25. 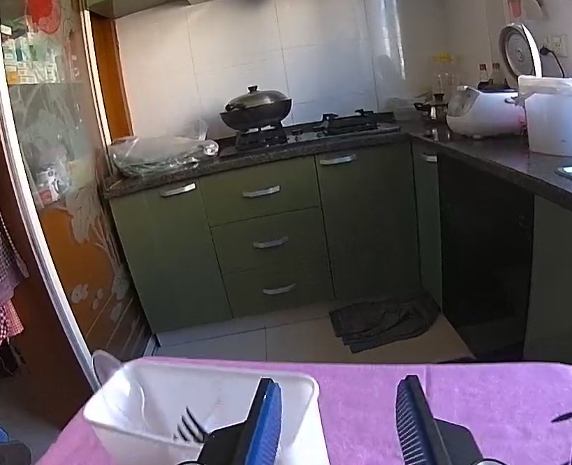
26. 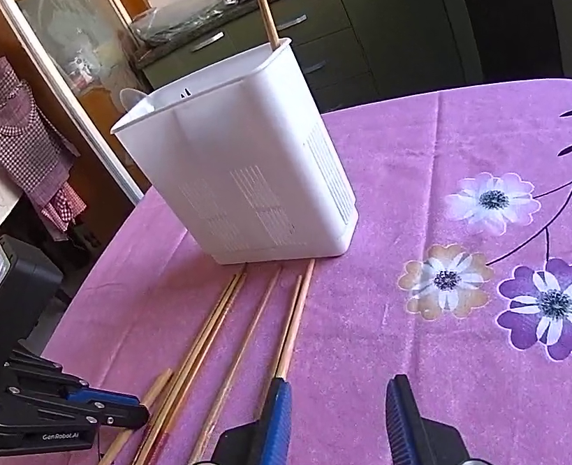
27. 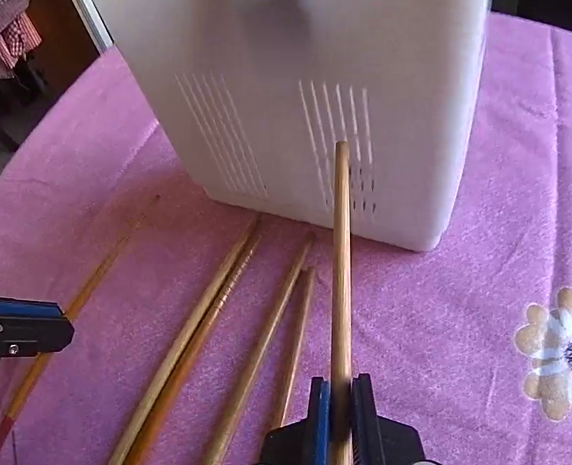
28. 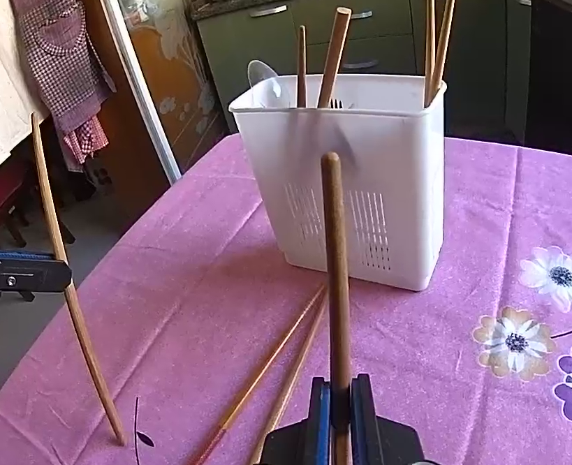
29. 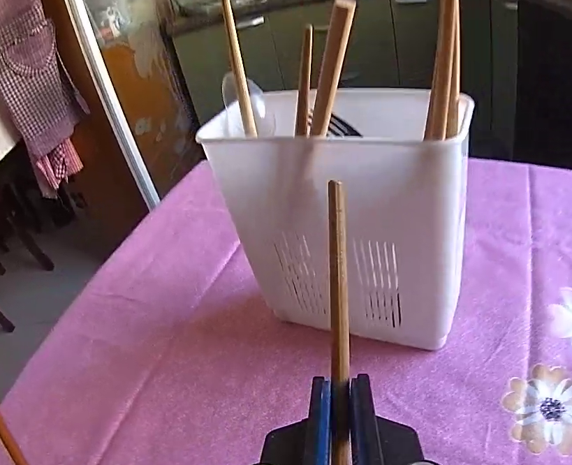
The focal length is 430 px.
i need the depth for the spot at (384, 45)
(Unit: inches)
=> 62.8 in
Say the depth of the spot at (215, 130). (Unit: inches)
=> 9.8 in
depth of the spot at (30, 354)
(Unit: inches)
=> 57.5 in
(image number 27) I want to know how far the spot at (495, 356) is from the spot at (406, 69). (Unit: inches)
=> 5.0 in
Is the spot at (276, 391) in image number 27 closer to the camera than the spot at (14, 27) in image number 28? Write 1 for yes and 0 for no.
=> 1
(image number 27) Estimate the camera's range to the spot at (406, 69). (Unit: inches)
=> 4.5 in
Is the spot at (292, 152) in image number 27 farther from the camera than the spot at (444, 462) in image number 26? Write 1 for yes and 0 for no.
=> 1
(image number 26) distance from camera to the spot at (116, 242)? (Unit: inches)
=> 21.9 in
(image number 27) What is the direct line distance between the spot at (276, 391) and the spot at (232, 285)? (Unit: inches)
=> 2.3 in
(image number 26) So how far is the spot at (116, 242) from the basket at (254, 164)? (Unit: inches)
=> 13.6 in
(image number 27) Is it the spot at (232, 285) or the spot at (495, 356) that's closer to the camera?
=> the spot at (495, 356)
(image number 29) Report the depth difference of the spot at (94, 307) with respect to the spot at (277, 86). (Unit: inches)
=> -53.3 in
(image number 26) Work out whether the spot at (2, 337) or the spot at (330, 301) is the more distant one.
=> the spot at (330, 301)
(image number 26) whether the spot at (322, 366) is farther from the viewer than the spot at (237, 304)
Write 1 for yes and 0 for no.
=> 0
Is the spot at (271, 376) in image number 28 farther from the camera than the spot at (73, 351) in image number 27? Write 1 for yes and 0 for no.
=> 1
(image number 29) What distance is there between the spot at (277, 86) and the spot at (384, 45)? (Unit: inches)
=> 18.7 in
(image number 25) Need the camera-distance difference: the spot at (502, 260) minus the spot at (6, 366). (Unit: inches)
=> -34.9 in
